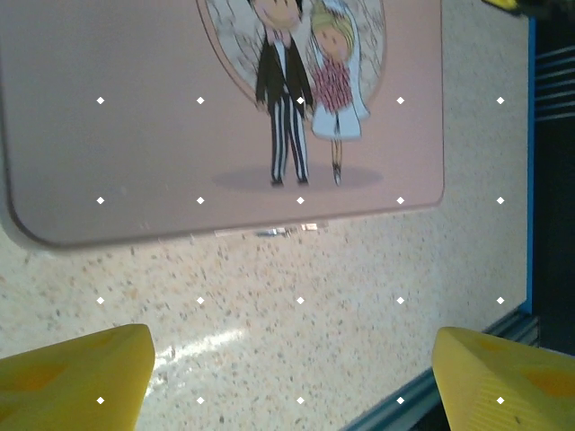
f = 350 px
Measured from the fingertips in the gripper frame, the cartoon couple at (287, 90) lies 0.003 m left, 0.052 m up and 0.096 m forward.
